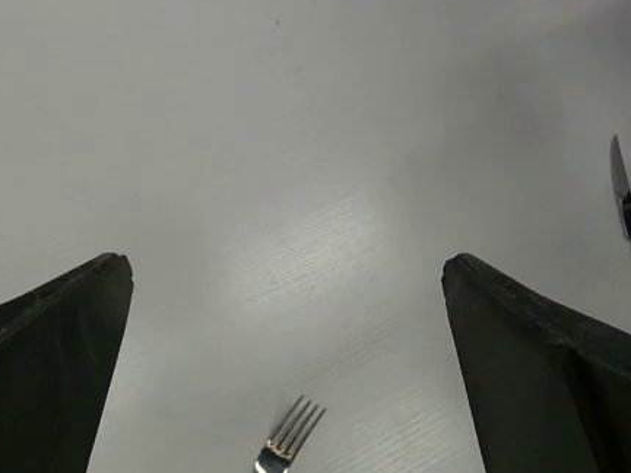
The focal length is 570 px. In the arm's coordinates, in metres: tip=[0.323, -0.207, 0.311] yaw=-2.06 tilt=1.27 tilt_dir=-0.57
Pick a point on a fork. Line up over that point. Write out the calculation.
Fork: at (300, 421)
Going straight down, the gripper lands at: (201, 359)
Gap right in the picture ≈ 0.075 m
Gap up in the picture ≈ -0.043 m
Picture right, in the arm's axes = (cos(yaw), sin(yaw)) = (cos(-2.06), sin(-2.06)) = (-0.470, -0.883)
Picture up, in the arm's axes = (-sin(yaw), cos(yaw)) = (0.883, -0.470)
Move = gap right × picture right + gap up × picture up = 0.075 × (-0.470, -0.883) + (-0.043) × (0.883, -0.470) = (-0.073, -0.046) m
Target = tip + move = (0.323, -0.207) + (-0.073, -0.046) = (0.250, -0.253) m
Distance to move = √((-0.073)² + (-0.046)²) = 0.086 m
Lined up before the move (within 0.02 m)? 0.086 ≥ 0.02, so no
